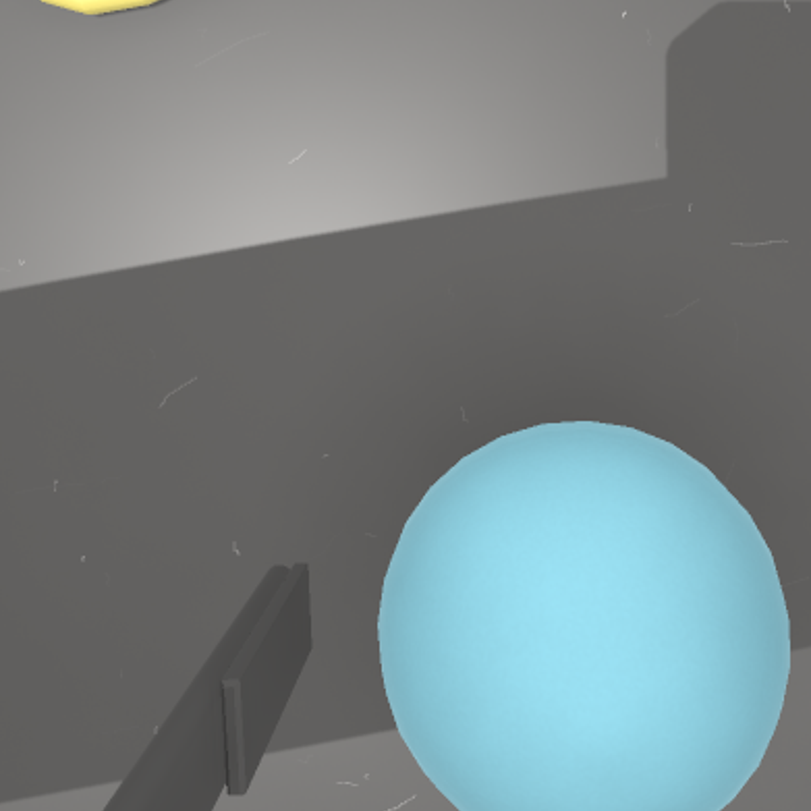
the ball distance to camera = 10.6 cm.
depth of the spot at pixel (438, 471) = 16.9 cm.
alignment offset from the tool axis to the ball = Right by 0.0 cm; down by 0.3 cm.
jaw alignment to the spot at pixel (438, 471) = Left by 2.3 cm; up by 0.0 cm.
